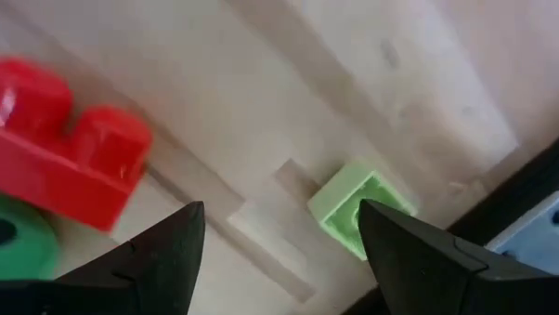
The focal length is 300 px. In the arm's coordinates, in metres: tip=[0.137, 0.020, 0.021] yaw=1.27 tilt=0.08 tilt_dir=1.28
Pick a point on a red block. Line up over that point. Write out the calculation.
Red block: at (71, 170)
Where the gripper would land: (276, 178)
Gap right in the image ≈ -0.073 m
Gap up in the image ≈ 0.019 m
Image right, in the arm's axes = (cos(yaw), sin(yaw)) = (cos(1.27), sin(1.27)) = (0.296, 0.955)
Image up, in the arm's axes = (-sin(yaw), cos(yaw)) = (-0.955, 0.296)
Move = gap right * image right + gap up * image up = -0.073 * (0.296, 0.955) + 0.019 * (-0.955, 0.296) = (-0.040, -0.064) m
Goal = tip + move = (0.137, 0.020) + (-0.040, -0.064) = (0.097, -0.044) m
Length of the move = sqrt((-0.040)^2 + (-0.064)^2) = 0.075 m
Lined up already (within 0.02 m)? 0.075 >= 0.02, so no
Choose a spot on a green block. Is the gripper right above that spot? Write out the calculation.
Green block: at (357, 184)
Where the gripper would land: (276, 178)
Gap right in the image ≈ 0.030 m
Gap up in the image ≈ 0.005 m
Image right, in the arm's axes = (cos(yaw), sin(yaw)) = (cos(1.27), sin(1.27)) = (0.296, 0.955)
Image up, in the arm's axes = (-sin(yaw), cos(yaw)) = (-0.955, 0.296)
Move = gap right * image right + gap up * image up = 0.030 * (0.296, 0.955) + 0.005 * (-0.955, 0.296) = (0.004, 0.030) m
Goal = tip + move = (0.137, 0.020) + (0.004, 0.030) = (0.141, 0.050) m
Length of the move = sqrt(0.004^2 + 0.030^2) = 0.030 m
Lined up (within 0.02 m)? 0.030 >= 0.02, so no
